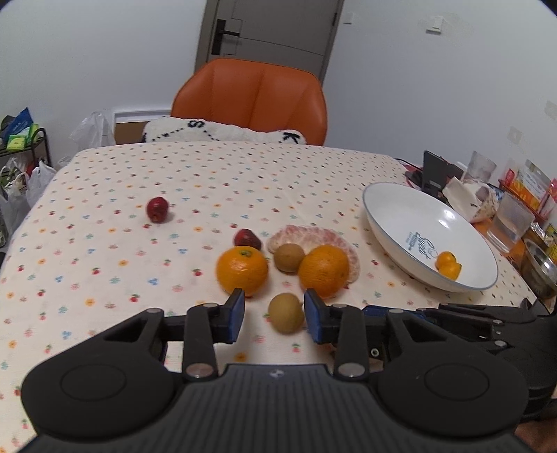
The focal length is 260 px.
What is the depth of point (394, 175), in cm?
51.0
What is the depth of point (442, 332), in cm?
7.0
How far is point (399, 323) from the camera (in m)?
0.09
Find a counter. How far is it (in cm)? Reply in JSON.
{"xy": [105, 244], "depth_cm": 20.2}
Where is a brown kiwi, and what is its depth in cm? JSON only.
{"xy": [286, 313], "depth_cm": 17.1}
